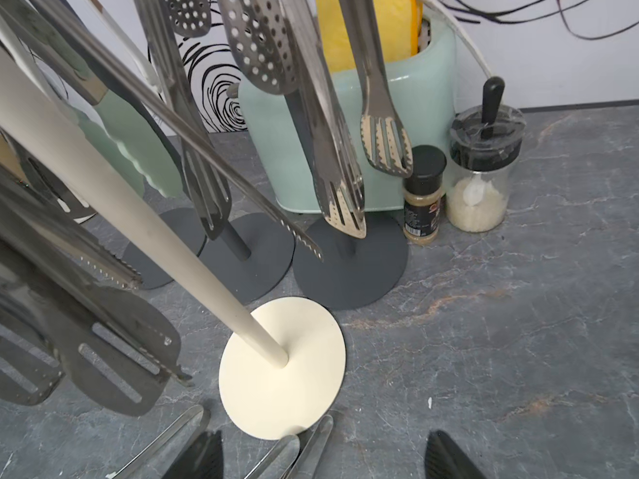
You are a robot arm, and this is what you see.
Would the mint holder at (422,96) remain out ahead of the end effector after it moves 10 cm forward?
yes

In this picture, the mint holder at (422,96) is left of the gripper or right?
right

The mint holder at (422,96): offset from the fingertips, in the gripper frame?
right 8.6 cm, up 8.1 cm and forward 26.2 cm

